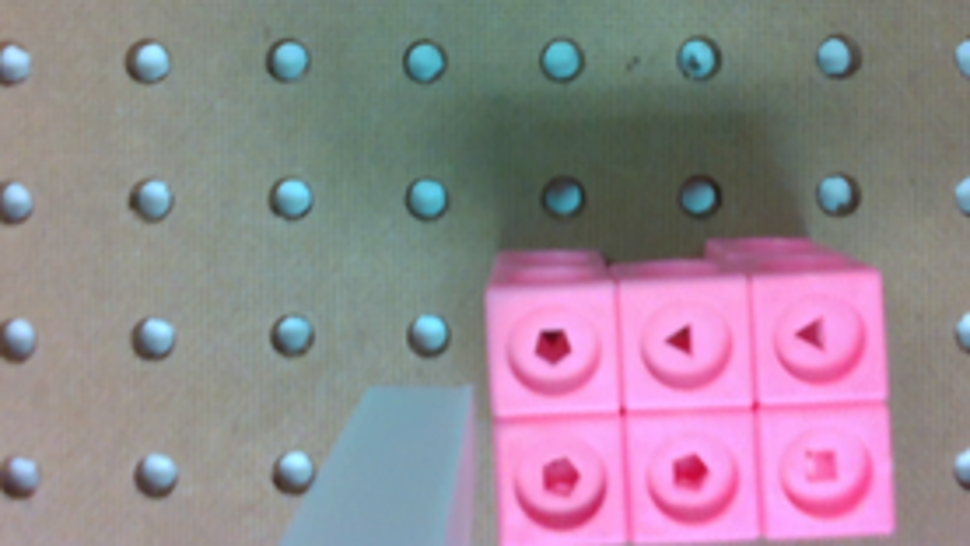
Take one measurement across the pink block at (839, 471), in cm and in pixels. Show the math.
True size ~ 1.9 cm
Edge pixels: (760, 475), (890, 469)
Apparent size = sqrt((890 - 760)**2 + (475 - 469)**2) = 130 px
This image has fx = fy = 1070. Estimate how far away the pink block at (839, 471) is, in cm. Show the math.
Distance = focal length * true size / apparent size = 1070 * 1.9 / 130 = 15.6 cm
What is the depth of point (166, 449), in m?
0.200
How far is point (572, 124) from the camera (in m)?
0.198
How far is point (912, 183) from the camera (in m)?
0.199
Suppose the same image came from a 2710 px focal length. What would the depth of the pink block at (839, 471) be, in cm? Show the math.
Distance = focal length * true size / apparent size = 2710 * 1.9 / 130 = 39.6 cm
